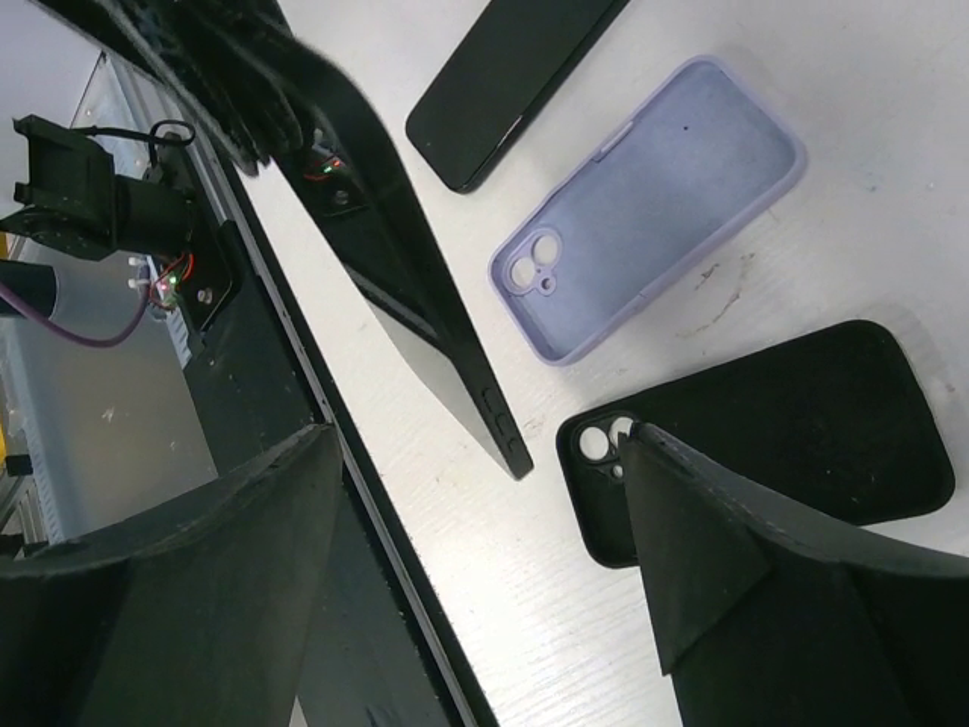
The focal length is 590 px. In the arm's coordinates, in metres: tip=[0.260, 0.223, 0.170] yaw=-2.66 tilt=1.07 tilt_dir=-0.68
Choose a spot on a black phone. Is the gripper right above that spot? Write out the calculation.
Black phone: at (523, 46)
Spot straight below the gripper: (675, 421)
Error right in the picture ≈ -0.076 m
Error up in the picture ≈ 0.201 m
Picture right, in the arm's axes = (cos(yaw), sin(yaw)) = (cos(-2.66), sin(-2.66)) = (-0.886, -0.463)
Picture up, in the arm's axes = (-sin(yaw), cos(yaw)) = (0.463, -0.886)
Move = error right × picture right + error up × picture up = -0.076 × (-0.886, -0.463) + 0.201 × (0.463, -0.886) = (0.160, -0.143) m
Target = tip + move = (0.260, 0.223) + (0.160, -0.143) = (0.420, 0.080) m
Distance to move = √(0.160² + (-0.143)²) = 0.215 m
Lined up (within 0.02 m)? 0.215 ≥ 0.02, so no
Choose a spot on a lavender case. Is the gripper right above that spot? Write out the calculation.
Lavender case: at (701, 159)
Spot straight below the gripper: (675, 421)
Error right in the picture ≈ 0.016 m
Error up in the picture ≈ 0.118 m
Picture right, in the arm's axes = (cos(yaw), sin(yaw)) = (cos(-2.66), sin(-2.66)) = (-0.886, -0.463)
Picture up, in the arm's axes = (-sin(yaw), cos(yaw)) = (0.463, -0.886)
Move = error right × picture right + error up × picture up = 0.016 × (-0.886, -0.463) + 0.118 × (0.463, -0.886) = (0.040, -0.112) m
Target = tip + move = (0.260, 0.223) + (0.040, -0.112) = (0.300, 0.111) m
Distance to move = √(0.040² + (-0.112)²) = 0.119 m
Lined up (within 0.02 m)? 0.119 ≥ 0.02, so no
